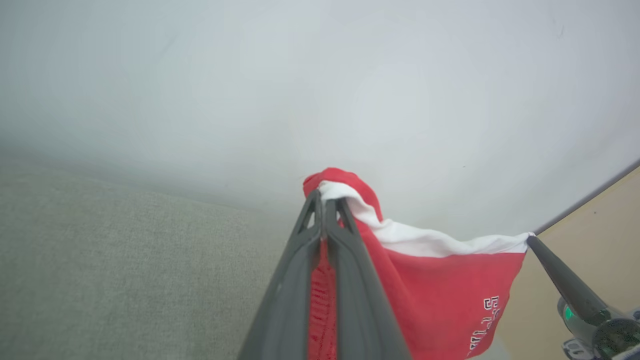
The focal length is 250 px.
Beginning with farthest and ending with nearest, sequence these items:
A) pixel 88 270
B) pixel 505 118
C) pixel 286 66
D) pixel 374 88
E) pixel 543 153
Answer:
1. pixel 543 153
2. pixel 505 118
3. pixel 374 88
4. pixel 286 66
5. pixel 88 270

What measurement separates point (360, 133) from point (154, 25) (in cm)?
34.5

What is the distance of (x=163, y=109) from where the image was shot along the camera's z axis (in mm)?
338

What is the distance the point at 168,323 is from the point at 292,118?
0.32m

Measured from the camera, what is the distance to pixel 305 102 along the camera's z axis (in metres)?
0.40

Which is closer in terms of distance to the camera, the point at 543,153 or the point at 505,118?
the point at 505,118

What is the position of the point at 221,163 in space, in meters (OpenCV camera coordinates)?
(-0.171, -0.049, 0.422)

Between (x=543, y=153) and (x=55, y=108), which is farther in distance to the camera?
(x=543, y=153)

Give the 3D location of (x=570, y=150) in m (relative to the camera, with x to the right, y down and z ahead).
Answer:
(0.769, -0.128, 0.713)

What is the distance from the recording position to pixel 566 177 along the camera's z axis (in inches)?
32.72

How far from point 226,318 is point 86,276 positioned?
0.393ft

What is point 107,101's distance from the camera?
1.012 feet

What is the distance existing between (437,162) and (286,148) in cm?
38.2

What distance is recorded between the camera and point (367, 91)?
415mm

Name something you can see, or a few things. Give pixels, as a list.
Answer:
- garment (439, 290)

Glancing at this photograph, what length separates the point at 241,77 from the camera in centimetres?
34.2

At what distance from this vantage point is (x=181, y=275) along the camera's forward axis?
0.768 ft

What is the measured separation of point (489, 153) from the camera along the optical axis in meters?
0.63
